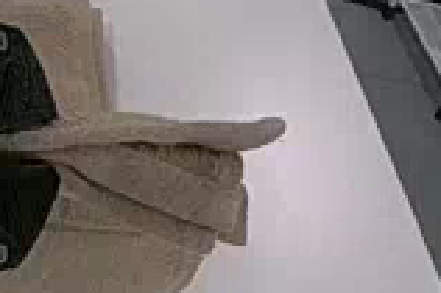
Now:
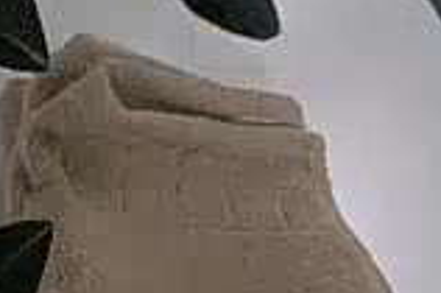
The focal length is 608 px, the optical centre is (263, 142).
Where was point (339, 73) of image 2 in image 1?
out of view
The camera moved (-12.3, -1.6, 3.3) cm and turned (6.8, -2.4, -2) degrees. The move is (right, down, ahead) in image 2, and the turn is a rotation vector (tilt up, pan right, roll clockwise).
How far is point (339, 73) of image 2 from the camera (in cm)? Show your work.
In image 1: out of view, so can't triangulate
Depth ~ 51.9 cm
